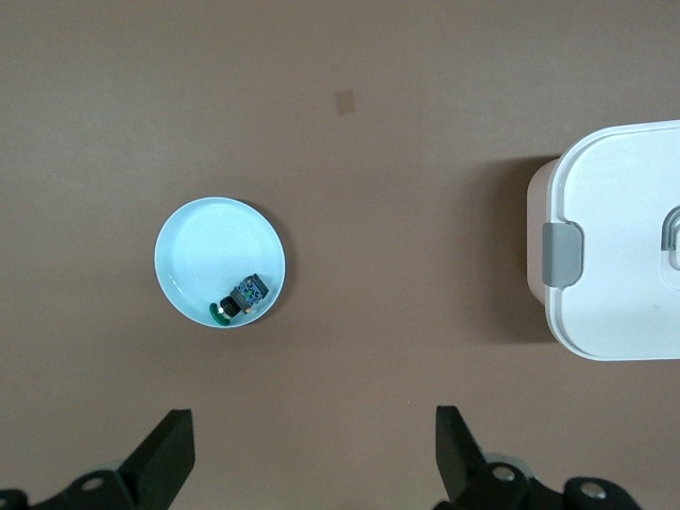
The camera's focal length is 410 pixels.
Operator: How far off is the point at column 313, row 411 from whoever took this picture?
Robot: Its depth is about 62.0 cm.
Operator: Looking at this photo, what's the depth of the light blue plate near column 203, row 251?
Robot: Close to 58.2 cm.
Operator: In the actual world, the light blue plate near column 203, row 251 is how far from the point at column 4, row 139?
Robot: 31.9 cm
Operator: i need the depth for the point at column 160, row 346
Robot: The point at column 160, row 346 sits about 61.7 cm away.
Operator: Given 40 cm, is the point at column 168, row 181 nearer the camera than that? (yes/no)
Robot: no
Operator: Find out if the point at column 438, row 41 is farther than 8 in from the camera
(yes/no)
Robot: yes
